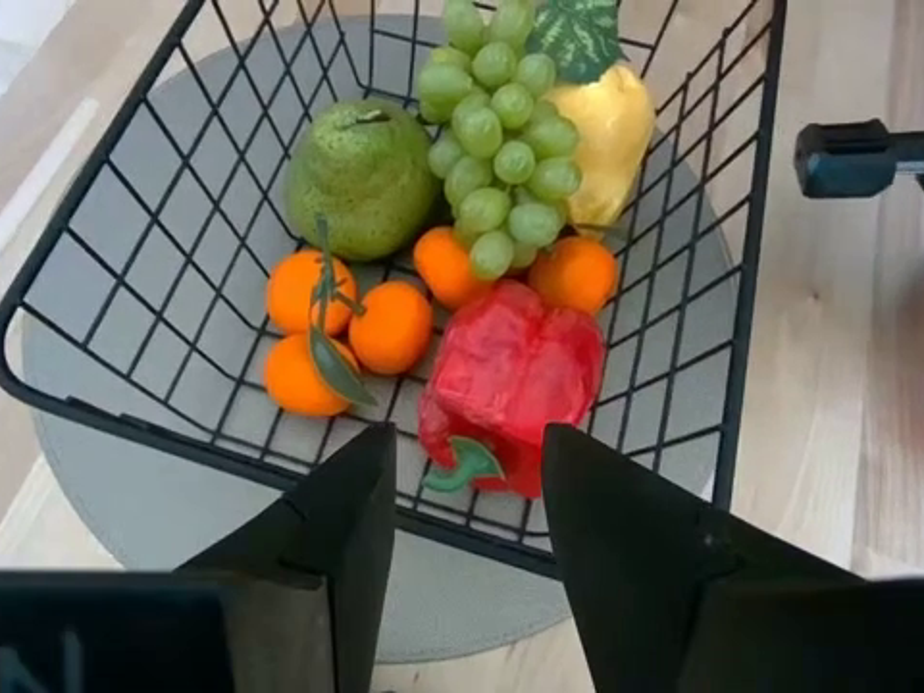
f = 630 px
Prompt: A stop to keep the green leaf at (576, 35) from being shoved away by the gripper should go on which side of the green leaf, left or right, in the camera's view?
Response: right

Prompt: Seen from the wrist camera, if the arm fetches the green leaf and brings it back to the gripper's starting point, is the trip back a move to the left?
Response: yes

